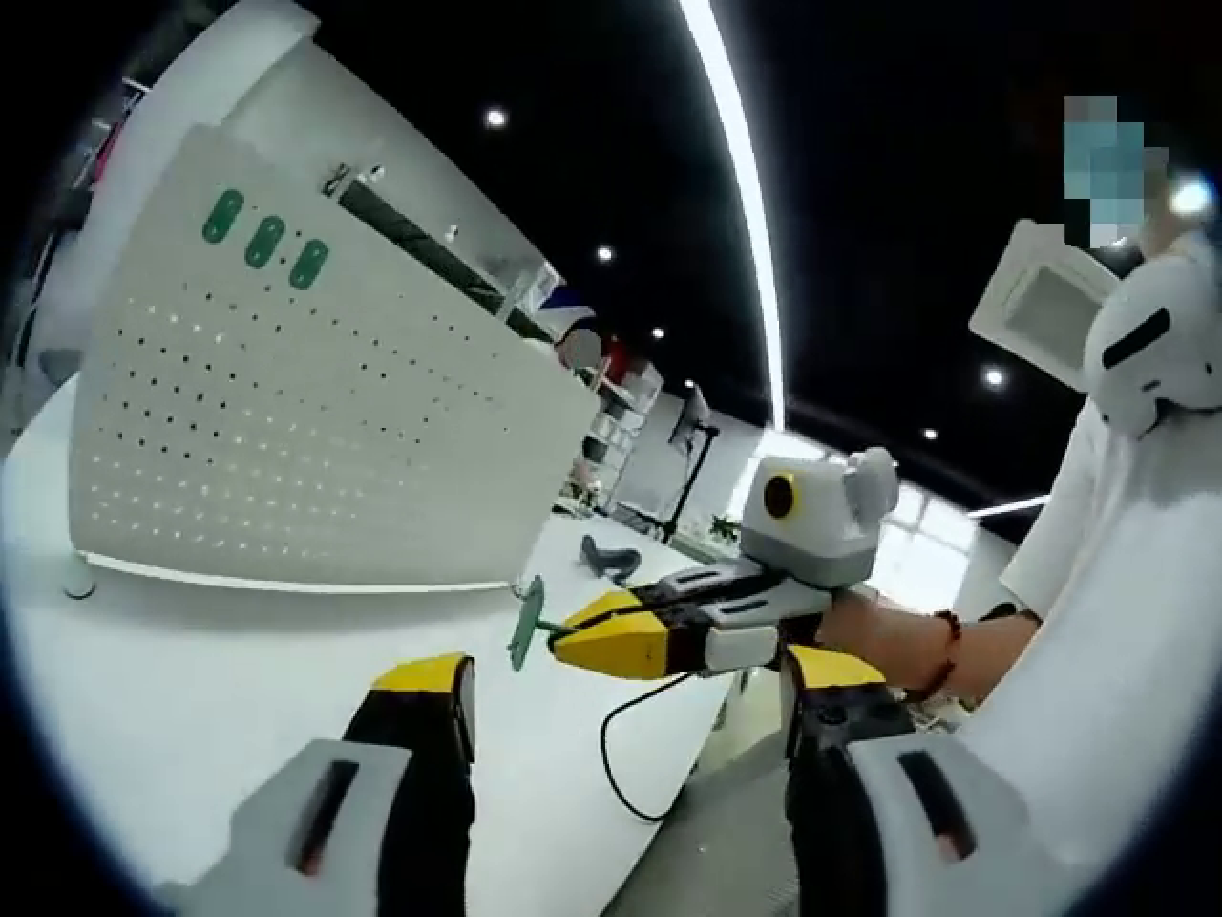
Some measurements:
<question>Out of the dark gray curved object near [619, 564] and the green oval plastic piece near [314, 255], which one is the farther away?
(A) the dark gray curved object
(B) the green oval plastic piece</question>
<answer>A</answer>
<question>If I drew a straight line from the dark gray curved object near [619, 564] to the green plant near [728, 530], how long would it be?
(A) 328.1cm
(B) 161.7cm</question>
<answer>A</answer>
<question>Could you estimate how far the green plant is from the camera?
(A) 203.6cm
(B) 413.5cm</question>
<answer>B</answer>
